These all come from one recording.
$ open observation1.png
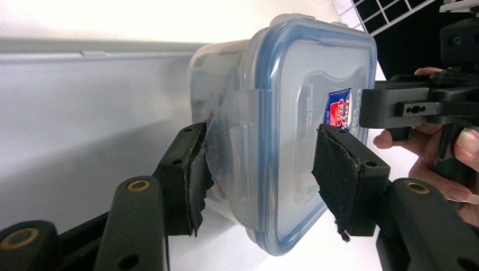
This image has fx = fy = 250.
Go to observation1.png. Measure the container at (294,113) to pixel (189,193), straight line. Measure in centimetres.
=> roughly 5 cm
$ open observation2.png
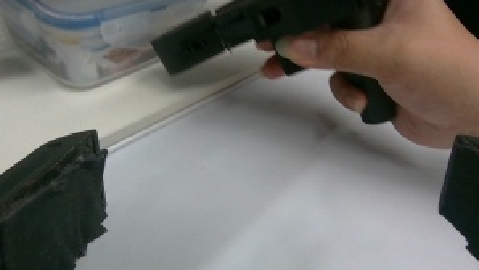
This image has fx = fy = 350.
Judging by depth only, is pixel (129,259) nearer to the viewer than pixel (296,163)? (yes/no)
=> yes
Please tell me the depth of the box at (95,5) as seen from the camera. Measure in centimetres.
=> That's 19 cm.
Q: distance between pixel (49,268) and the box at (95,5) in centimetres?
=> approx 16 cm
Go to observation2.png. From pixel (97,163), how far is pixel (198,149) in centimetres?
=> I get 14 cm.
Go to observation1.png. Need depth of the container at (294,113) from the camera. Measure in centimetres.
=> It's roughly 10 cm from the lens.
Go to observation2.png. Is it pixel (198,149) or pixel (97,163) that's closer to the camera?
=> That would be pixel (97,163).
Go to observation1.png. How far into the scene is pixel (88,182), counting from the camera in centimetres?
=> It's 10 cm away.
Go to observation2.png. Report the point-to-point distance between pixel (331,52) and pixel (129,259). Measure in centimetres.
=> About 14 cm apart.
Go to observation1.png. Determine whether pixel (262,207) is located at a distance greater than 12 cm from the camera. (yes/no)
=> no
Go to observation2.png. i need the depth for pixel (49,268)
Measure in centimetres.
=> Its depth is about 7 cm.
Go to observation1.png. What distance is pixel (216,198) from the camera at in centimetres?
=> About 11 cm.
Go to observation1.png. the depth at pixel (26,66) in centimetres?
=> Around 10 cm.
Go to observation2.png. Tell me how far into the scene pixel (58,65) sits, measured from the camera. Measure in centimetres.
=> Pixel (58,65) sits about 20 cm away.
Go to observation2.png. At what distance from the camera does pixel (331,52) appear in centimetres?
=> Approximately 18 cm.
